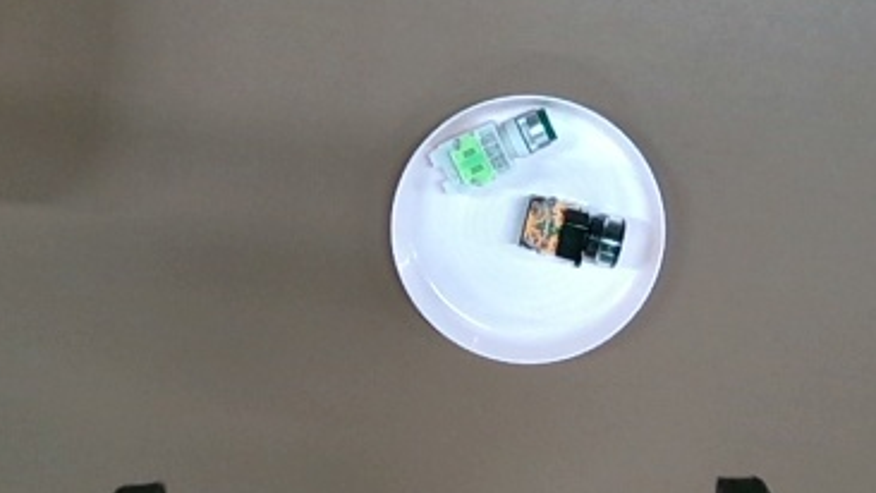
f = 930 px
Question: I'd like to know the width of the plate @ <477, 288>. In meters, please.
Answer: 0.186

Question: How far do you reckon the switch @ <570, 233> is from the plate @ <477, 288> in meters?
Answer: 0.078

